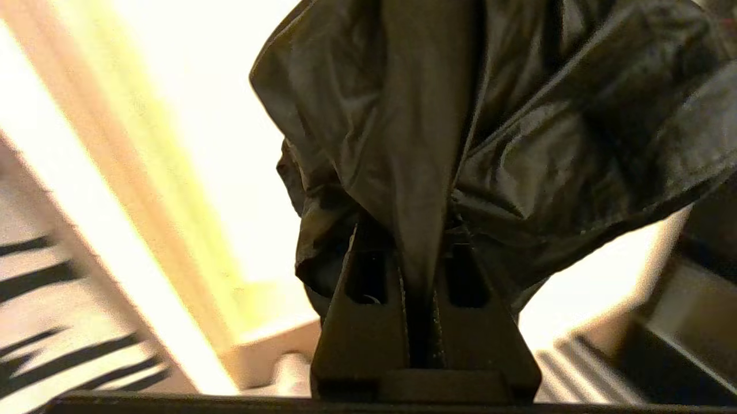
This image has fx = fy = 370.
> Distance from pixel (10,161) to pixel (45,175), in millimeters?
About 22 millimeters
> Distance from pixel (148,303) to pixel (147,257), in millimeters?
About 49 millimeters
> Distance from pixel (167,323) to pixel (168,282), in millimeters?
About 49 millimeters
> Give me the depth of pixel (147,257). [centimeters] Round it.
About 37 centimeters
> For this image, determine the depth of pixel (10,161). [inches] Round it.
About 11 inches
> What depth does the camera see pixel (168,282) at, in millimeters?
About 388 millimeters
